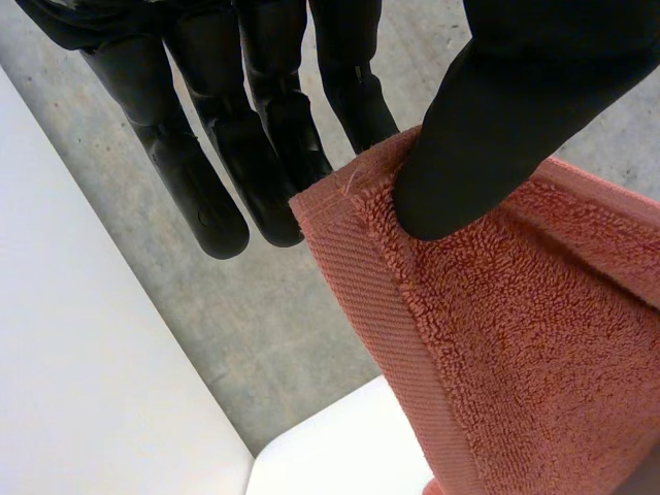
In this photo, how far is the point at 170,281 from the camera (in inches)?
25.50

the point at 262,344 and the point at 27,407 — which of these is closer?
the point at 27,407

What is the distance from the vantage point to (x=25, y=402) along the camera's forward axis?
1.112 feet

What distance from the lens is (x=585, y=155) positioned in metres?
0.657

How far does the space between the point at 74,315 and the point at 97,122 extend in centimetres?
32.8

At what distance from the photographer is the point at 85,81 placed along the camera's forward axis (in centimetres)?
61.6

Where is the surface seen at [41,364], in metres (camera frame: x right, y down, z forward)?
(-0.270, 0.106, 0.374)

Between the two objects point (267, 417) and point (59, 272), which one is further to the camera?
point (267, 417)

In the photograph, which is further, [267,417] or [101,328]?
[267,417]

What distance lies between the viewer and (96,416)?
1.313 ft

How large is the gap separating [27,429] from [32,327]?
0.343 ft

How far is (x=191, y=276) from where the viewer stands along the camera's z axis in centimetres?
64.8

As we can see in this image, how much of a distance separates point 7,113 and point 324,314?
53.3 centimetres

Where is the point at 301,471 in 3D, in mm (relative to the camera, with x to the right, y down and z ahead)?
(-39, 294, 535)

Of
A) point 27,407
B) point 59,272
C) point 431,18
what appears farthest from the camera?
point 431,18

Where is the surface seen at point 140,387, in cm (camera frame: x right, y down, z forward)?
(-23.1, 16.6, 48.9)

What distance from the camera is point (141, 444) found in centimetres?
43.6

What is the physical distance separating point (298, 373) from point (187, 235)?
288 millimetres

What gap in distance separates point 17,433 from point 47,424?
0.096 feet

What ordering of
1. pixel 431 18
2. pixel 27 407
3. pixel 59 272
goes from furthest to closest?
pixel 431 18 > pixel 59 272 > pixel 27 407

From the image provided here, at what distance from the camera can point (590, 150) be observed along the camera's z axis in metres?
0.657

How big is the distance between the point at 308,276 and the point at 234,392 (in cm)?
22.9

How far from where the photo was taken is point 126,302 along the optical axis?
22.32 inches
